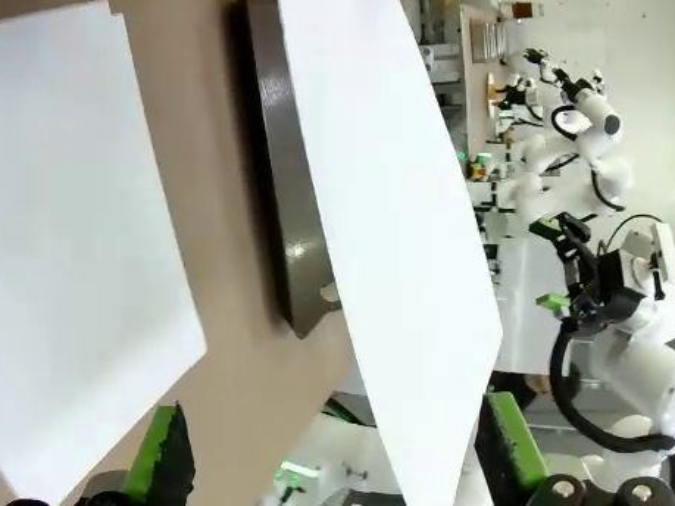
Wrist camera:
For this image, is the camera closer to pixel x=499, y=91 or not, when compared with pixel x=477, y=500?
no
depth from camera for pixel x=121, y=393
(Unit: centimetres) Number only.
37.0
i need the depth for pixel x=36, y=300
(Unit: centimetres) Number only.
29.6
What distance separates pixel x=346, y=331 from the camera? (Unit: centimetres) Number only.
80.3
